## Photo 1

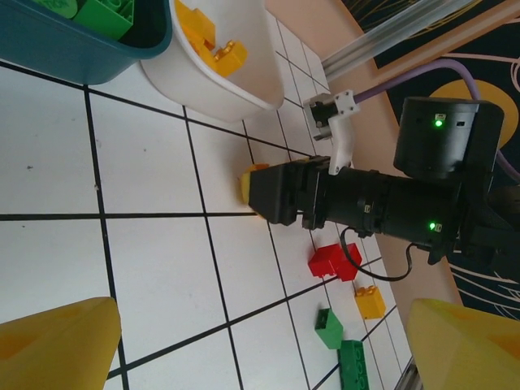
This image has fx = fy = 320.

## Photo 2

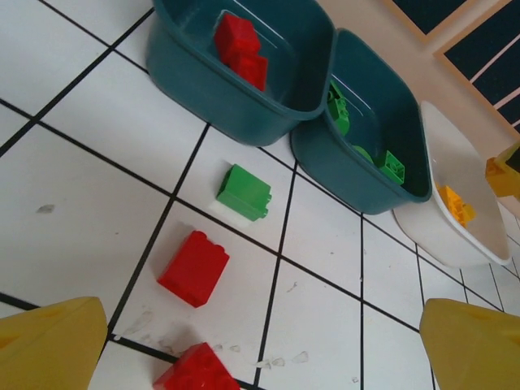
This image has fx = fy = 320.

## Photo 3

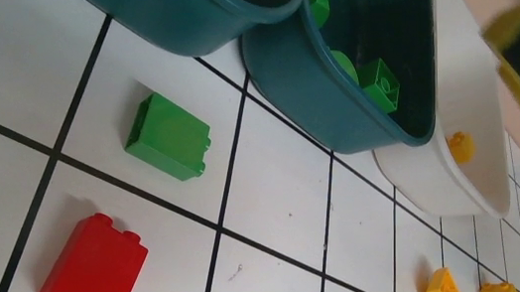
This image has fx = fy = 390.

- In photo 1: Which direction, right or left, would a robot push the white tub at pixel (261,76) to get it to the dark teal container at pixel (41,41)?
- left
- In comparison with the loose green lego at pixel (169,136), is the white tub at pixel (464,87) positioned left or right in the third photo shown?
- right
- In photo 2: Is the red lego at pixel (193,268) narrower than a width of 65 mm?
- yes
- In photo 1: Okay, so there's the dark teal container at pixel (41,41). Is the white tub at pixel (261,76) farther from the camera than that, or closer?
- farther
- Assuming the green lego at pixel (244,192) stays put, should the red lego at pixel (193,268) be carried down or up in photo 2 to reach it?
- up
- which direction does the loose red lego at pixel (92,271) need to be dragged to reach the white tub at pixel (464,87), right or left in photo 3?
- right
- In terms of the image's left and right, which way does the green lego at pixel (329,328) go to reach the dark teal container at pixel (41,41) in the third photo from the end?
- left
